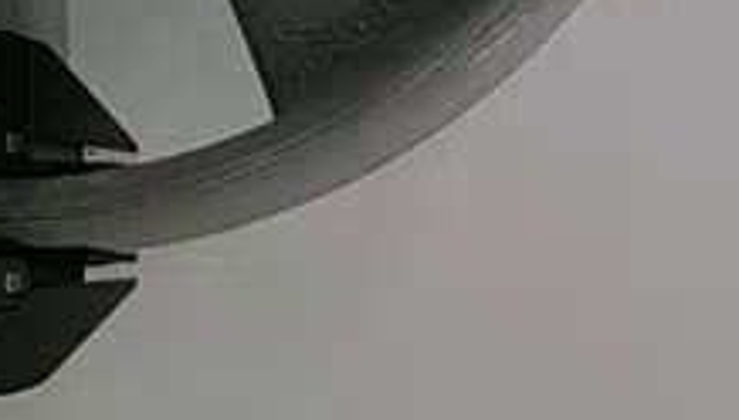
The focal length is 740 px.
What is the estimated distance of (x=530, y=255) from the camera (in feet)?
0.990

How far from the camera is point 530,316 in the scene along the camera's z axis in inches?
11.90

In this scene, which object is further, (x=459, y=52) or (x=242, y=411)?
(x=242, y=411)

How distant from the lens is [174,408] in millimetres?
315

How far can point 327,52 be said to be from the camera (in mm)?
147

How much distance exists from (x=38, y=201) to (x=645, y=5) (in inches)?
10.03

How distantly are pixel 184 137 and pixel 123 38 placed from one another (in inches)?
1.87

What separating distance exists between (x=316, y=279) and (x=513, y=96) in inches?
4.40

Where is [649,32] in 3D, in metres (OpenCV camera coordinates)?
(0.117, -0.074, 0.296)

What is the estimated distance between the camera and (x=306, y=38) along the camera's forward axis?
148 millimetres

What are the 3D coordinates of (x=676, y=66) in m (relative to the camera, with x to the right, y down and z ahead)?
(0.128, -0.060, 0.295)

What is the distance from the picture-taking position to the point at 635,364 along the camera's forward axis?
0.981 feet

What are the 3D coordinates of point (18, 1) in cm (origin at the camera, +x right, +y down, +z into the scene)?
(-7.2, -4.3, 15.6)

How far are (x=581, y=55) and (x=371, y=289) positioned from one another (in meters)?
0.131

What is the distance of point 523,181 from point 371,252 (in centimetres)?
7.0

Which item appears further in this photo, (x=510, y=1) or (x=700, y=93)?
(x=700, y=93)

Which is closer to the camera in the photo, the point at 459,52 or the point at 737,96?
the point at 459,52

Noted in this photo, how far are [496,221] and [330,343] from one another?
86 millimetres

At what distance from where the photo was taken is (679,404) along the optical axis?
29.8 centimetres

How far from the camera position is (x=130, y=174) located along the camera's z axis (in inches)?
4.98

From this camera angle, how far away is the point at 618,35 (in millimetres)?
297
